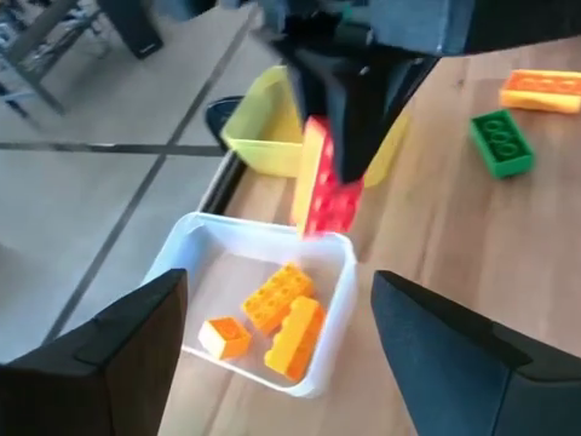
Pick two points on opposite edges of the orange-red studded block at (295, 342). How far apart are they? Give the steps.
True span ~ 6.3 cm
Edge pixels: (281, 372), (316, 301)
Span in the image = sqrt((316 - 281)**2 + (372 - 301)**2) = 79 px
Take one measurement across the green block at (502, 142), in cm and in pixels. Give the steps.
True span ~ 4.1 cm
Edge pixels: (482, 154), (521, 133)
Span in the image = sqrt((521 - 482)**2 + (154 - 133)**2) = 44 px
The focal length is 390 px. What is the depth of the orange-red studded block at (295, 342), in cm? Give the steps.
Distance = focal length * true span / span in the image = 390 * 6.3 / 79 = 31.1 cm
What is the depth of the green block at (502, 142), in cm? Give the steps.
Distance = focal length * true span / span in the image = 390 * 4.1 / 44 = 36.3 cm
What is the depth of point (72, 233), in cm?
215.6
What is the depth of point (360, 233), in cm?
38.6
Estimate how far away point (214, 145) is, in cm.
206.0
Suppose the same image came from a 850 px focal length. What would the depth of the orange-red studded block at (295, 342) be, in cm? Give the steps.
Distance = focal length * true span / span in the image = 850 * 6.3 / 79 = 67.8 cm
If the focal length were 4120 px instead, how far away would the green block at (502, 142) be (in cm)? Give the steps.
Distance = focal length * true span / span in the image = 4120 * 4.1 / 44 = 383.9 cm
